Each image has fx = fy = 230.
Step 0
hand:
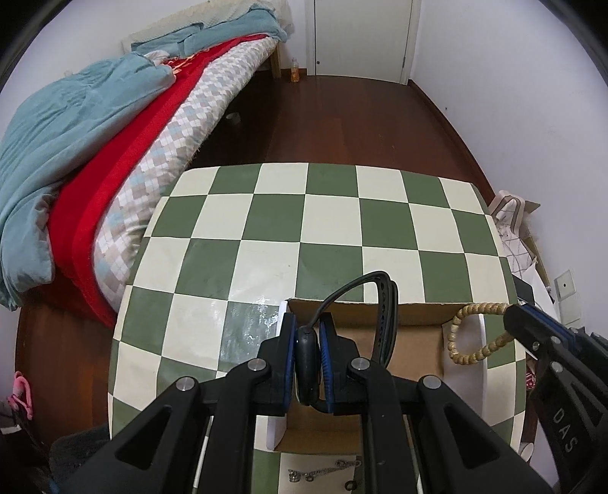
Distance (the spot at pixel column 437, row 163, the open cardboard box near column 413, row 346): 117.6 cm
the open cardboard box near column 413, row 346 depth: 22.0 cm
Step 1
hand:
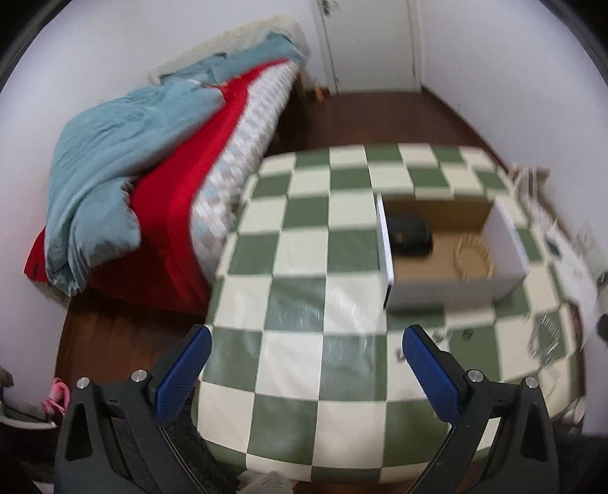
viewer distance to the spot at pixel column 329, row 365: 24.3 cm
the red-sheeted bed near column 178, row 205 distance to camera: 39.9 cm
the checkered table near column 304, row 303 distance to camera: 29.3 cm
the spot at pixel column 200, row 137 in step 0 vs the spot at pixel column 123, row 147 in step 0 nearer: The spot at pixel column 123, row 147 in step 0
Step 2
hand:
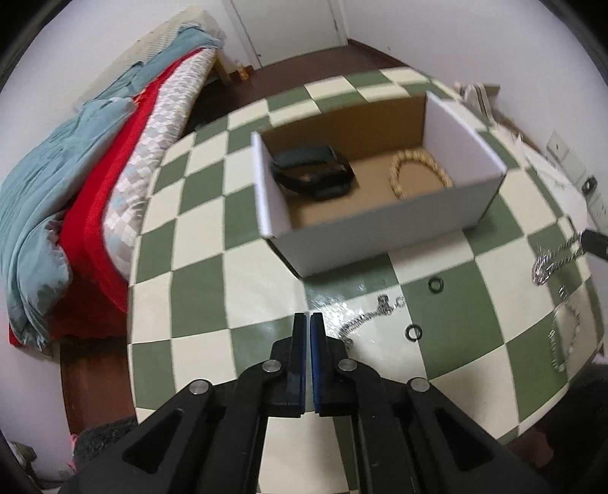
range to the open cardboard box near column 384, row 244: 17.1 cm
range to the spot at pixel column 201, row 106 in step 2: 151.6 cm
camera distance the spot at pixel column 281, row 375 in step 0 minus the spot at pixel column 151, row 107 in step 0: -37.7 cm
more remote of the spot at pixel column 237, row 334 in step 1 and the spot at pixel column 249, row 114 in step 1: The spot at pixel column 249, row 114 in step 1
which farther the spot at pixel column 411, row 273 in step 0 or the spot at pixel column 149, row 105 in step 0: The spot at pixel column 149, row 105 in step 0
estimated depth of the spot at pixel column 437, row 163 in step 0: 103.6 cm
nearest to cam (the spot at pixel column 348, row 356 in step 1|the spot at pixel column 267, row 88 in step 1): The spot at pixel column 348, row 356 in step 1
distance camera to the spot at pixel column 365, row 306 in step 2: 17.5 cm
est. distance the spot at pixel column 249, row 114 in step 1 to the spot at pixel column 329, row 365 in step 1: 79.4 cm
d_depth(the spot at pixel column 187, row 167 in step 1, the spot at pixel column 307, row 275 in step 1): 16.4 cm
